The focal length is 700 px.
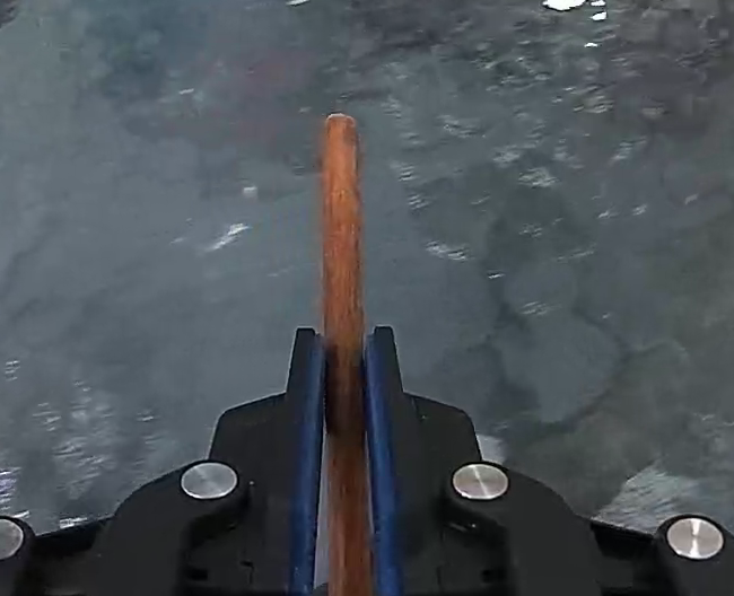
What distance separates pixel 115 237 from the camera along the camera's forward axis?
5.81 inches

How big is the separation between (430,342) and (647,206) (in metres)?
0.06

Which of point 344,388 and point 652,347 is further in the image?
point 652,347

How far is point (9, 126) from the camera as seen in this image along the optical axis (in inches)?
6.29

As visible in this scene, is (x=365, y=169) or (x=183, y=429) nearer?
(x=183, y=429)

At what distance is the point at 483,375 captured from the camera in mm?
136

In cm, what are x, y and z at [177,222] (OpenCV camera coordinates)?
(-4.2, -1.6, 14.9)

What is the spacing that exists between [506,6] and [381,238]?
0.270 ft

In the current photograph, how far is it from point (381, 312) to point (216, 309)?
0.03 meters

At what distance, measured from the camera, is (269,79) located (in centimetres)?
16.6

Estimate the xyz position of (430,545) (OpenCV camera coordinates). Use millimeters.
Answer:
(7, 28, 73)

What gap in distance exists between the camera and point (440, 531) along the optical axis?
0.07m

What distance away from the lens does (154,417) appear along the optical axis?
0.13 meters

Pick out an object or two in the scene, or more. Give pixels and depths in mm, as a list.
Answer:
- brown wooden chopstick (342, 246): 120 mm

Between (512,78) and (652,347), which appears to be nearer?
(652,347)

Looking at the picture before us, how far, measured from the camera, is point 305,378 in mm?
101

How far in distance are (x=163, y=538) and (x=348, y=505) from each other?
0.05 m

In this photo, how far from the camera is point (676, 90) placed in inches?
6.54
